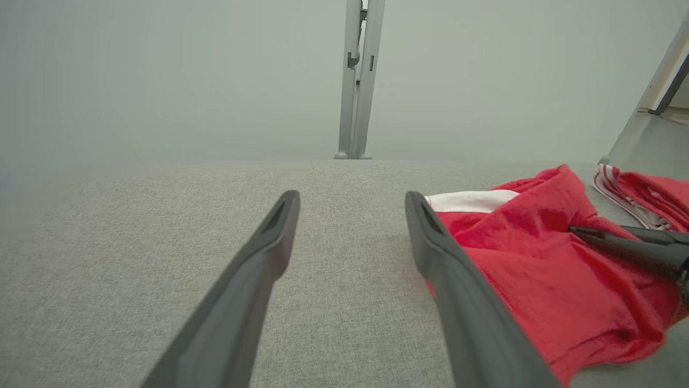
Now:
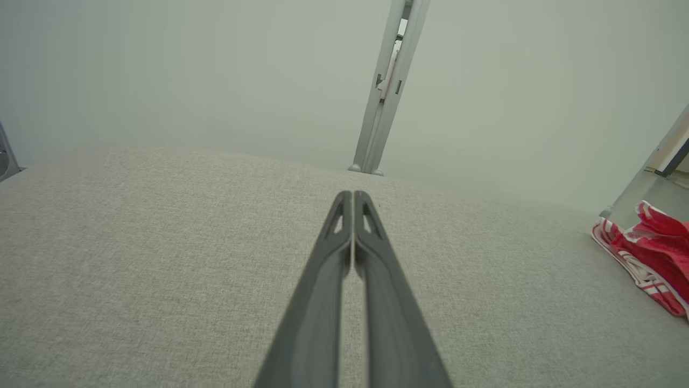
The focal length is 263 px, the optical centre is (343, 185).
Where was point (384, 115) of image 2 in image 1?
[361, 95]
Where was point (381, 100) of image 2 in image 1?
[357, 82]
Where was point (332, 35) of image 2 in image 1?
[291, 19]
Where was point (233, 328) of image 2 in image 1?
hidden
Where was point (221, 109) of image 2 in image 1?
[191, 117]
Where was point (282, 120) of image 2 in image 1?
[256, 119]
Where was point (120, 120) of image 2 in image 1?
[90, 146]
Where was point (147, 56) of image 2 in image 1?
[103, 74]
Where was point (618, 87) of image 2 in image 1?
[600, 28]
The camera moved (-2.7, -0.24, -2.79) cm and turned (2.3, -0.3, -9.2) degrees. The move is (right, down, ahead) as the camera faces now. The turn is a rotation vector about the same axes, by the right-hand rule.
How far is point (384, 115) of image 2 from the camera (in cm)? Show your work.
Match in image 1: (361, 95)
Lens distortion: small
Without the rotation = (361, 95) rotated by (-2.3, 0.3, 9.2) degrees = (375, 111)
Parallax in x = 375 − 384 = -9 px, too small to triangulate
Depth ≈ 72.0 cm
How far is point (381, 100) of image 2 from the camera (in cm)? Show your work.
Match in image 1: (357, 82)
Lens distortion: small
Without the rotation = (357, 82) rotated by (-2.3, 0.3, 9.2) degrees = (373, 98)
Parallax in x = 373 − 381 = -8 px, too small to triangulate
Depth ≈ 70.8 cm
